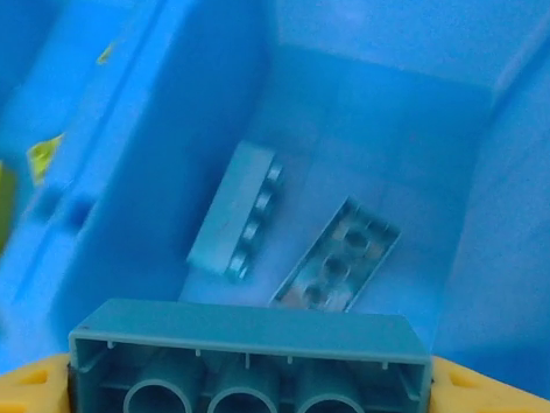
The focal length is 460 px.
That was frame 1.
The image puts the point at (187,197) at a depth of 204 millimetres.
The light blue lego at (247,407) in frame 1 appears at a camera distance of 82 millimetres.
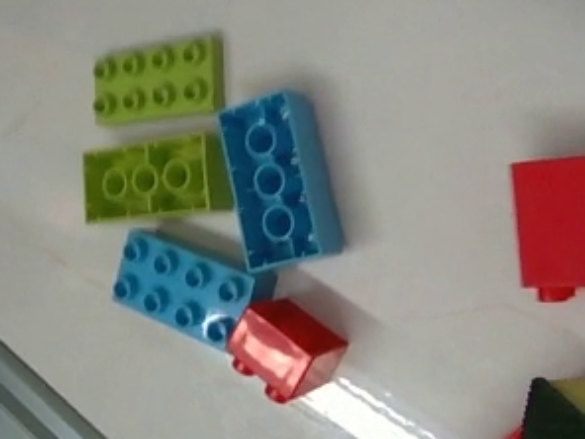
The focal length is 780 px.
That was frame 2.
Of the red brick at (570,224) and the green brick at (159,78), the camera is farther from the green brick.
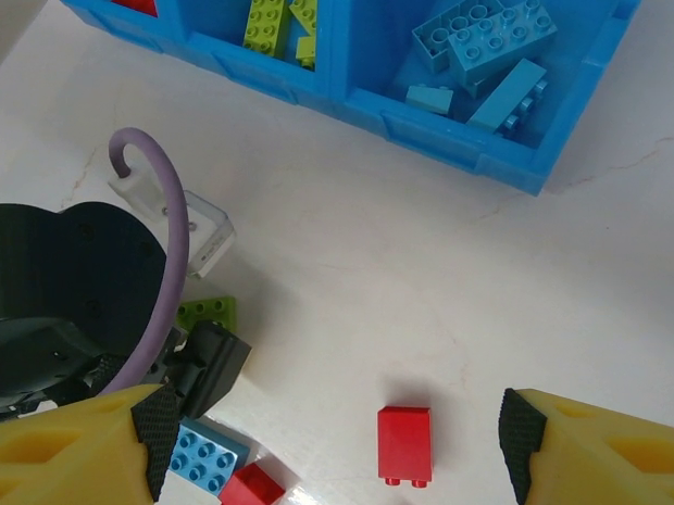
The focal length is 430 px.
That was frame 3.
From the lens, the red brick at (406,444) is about 256 millimetres away.
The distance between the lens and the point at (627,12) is 204 millimetres.
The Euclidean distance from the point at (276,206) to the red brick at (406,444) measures 201 millimetres.
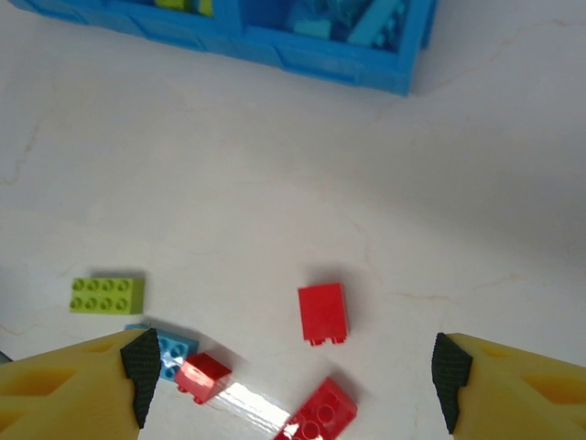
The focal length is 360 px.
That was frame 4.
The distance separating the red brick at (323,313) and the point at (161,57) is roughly 314 millimetres.
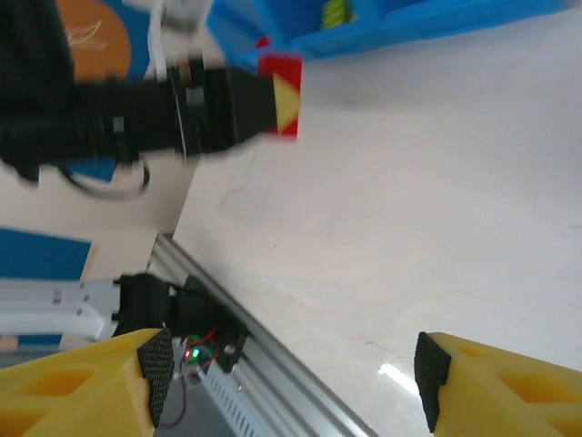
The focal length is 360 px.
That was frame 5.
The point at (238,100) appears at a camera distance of 242 millimetres.
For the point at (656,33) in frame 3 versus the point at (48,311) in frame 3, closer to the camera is the point at (48,311) in frame 3.
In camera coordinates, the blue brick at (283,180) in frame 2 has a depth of 291 millimetres.
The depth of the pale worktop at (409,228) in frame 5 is 332 millimetres.
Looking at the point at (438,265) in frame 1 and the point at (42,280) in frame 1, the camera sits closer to the point at (42,280) in frame 1.
